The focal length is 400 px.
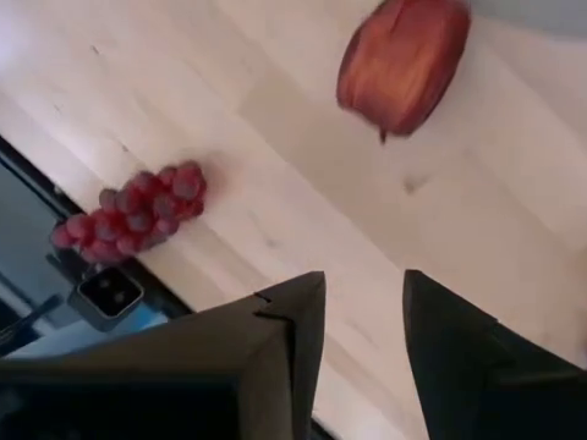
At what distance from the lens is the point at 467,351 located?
2.51 inches

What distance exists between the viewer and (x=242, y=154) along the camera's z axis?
30.1 cm

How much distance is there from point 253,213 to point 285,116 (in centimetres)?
8.3

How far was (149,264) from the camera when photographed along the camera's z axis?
39.0 centimetres

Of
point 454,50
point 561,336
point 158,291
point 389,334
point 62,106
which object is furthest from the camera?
point 158,291

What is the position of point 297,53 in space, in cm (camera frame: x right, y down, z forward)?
(0.3, -10.8, 25.5)

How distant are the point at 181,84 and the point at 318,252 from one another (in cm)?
16.3

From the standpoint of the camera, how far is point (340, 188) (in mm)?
281

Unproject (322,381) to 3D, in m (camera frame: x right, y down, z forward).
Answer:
(0.027, 0.150, 0.364)

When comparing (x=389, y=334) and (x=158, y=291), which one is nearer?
(x=389, y=334)

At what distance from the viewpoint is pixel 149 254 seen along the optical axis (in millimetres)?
383

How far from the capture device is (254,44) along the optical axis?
264 mm

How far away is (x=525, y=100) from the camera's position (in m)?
0.216

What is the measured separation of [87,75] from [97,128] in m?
0.044

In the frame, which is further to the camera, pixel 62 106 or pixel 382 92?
pixel 62 106

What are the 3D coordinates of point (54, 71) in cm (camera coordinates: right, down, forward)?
(-19.8, -12.4, 33.8)

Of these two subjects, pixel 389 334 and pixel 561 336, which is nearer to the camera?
pixel 561 336

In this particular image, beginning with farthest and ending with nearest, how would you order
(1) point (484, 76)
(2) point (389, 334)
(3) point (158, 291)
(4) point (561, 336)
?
(3) point (158, 291), (2) point (389, 334), (4) point (561, 336), (1) point (484, 76)

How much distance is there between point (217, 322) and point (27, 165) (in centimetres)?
42.1

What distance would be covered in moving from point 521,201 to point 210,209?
232 mm

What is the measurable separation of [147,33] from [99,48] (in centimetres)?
4.8

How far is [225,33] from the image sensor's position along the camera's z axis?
0.268 meters

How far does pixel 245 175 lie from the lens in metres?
0.308
